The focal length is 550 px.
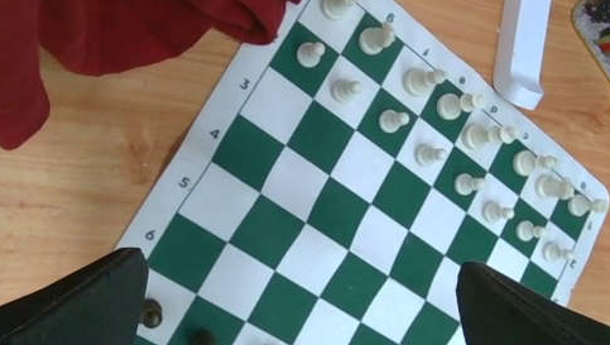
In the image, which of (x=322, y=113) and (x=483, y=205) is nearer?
(x=322, y=113)

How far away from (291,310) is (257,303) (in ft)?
0.079

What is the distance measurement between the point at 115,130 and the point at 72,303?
9.04 inches

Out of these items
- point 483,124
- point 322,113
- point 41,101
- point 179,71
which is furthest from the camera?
point 483,124

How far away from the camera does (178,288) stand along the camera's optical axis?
32.7 cm

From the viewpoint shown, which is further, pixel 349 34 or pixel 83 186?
pixel 349 34

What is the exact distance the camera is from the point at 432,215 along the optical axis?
39.8 cm

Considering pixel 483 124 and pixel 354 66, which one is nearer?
pixel 354 66

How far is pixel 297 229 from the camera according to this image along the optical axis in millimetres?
357

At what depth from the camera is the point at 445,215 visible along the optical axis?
15.87 inches

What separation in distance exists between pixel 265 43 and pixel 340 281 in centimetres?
16.3

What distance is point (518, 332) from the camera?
10.5 cm

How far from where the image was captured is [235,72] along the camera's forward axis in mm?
344

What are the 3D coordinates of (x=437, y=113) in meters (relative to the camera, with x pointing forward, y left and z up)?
(0.402, -0.097, 0.043)

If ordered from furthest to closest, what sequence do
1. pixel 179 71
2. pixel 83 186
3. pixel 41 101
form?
pixel 179 71 → pixel 83 186 → pixel 41 101

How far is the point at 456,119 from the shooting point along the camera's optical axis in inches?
16.07

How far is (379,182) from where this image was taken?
0.382m

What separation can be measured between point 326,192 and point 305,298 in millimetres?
72

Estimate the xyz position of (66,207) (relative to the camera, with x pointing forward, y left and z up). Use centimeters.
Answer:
(30.6, 13.5, -2.0)

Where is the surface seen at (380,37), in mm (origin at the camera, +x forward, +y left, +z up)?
(361, -49, 88)

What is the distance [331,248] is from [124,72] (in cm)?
17.1

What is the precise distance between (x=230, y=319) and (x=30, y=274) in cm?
11.8

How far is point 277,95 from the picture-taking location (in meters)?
0.354
